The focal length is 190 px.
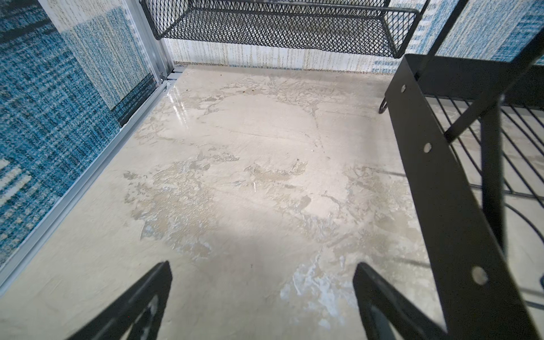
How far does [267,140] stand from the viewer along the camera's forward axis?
0.838 ft

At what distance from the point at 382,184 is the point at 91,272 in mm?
290

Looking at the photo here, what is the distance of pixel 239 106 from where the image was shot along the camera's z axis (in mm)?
303

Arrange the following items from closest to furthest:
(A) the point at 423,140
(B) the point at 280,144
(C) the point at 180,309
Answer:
(C) the point at 180,309 → (A) the point at 423,140 → (B) the point at 280,144

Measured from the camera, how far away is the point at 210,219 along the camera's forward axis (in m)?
0.19

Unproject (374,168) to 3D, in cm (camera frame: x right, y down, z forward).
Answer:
(13.3, 0.4, 22.3)

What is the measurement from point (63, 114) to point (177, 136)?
15.3 cm

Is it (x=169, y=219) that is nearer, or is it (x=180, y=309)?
(x=180, y=309)

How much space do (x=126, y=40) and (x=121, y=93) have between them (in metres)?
0.09

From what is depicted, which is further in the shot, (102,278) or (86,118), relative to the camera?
(86,118)

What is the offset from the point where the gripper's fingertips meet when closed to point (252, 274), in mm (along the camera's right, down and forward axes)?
(-6, 35, 64)

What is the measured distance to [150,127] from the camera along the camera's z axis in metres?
0.28

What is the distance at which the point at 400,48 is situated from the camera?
0.22m

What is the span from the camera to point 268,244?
6.82 inches

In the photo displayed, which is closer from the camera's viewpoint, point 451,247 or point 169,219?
point 451,247

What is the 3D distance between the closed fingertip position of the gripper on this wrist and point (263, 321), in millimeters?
73

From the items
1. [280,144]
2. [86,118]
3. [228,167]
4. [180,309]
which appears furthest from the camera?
[86,118]

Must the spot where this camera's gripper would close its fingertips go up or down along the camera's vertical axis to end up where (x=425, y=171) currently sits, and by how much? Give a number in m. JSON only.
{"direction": "up", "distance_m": 0.045}

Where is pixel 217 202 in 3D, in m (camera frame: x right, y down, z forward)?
(-0.046, 0.037, 0.201)

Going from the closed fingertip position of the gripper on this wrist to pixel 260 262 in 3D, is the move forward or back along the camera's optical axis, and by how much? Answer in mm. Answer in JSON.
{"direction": "forward", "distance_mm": 70}

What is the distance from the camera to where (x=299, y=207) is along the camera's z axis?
19.5 centimetres

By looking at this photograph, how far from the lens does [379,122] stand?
0.27 m

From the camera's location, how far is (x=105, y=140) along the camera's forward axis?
32.3cm

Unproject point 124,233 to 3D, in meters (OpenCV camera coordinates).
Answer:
(-0.131, 0.062, 0.182)

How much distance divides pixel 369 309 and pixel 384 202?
136 mm

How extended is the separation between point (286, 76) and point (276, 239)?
0.29 meters

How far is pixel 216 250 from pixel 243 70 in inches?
12.69
